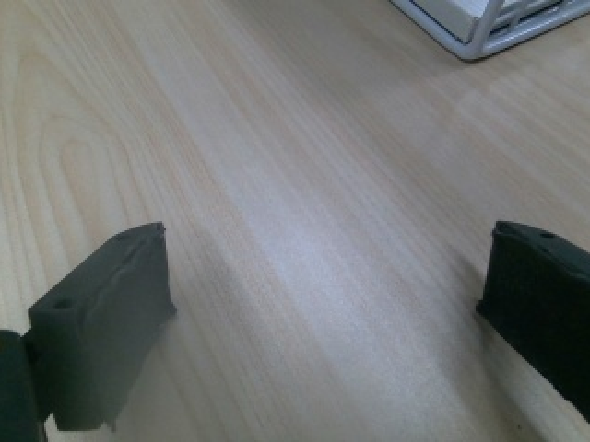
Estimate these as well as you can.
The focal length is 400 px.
The spot at pixel <220, 37> or the spot at pixel <448, 162>: which one is farther away from the camera?
Answer:
the spot at pixel <220, 37>
farther from camera: the spot at pixel <28, 23> than the spot at pixel <196, 406>?
Answer:
yes
what is distance of the spot at pixel <190, 387> to the camera
Answer:
approx. 3.6 inches
What distance separates the spot at pixel <530, 402> from the camera?
Answer:
approx. 3.6 inches
Determine the distance from the spot at pixel <448, 162> to the spot at pixel <28, 23>.
Answer:
approx. 6.6 inches
What distance separates the spot at pixel <338, 376> from the camera?
Answer:
approx. 3.7 inches
